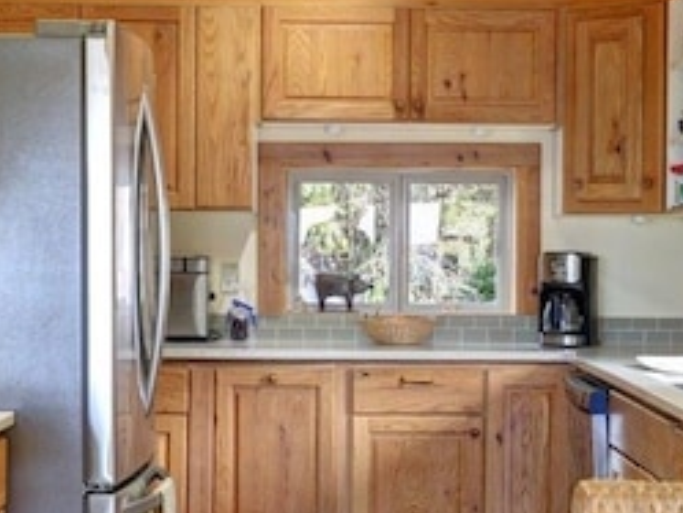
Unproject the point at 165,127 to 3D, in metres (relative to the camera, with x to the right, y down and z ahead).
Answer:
(-0.63, -0.46, 4.53)

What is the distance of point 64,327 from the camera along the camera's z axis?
9.16ft

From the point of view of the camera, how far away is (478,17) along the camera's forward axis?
452cm

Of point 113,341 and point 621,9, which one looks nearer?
point 113,341

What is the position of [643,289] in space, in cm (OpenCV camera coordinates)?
(118, 13, 480)

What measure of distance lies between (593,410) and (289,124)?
1.70 meters

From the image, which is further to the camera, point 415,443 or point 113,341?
point 415,443

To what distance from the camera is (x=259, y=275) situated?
4859mm

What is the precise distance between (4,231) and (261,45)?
193 cm

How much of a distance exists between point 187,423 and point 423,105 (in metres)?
1.41

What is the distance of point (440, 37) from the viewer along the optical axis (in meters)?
4.53

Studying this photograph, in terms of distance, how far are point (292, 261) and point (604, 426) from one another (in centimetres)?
157

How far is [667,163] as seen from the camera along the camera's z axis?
4383 millimetres

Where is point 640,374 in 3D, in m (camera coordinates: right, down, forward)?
(0.87, 0.34, 3.61)

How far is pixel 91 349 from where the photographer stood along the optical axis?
2790mm

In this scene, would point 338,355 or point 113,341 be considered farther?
point 338,355

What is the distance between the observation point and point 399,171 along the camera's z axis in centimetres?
490

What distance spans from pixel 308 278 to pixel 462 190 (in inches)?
27.6

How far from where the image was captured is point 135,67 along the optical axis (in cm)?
300

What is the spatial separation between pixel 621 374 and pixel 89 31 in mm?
1824

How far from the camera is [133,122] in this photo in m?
2.95
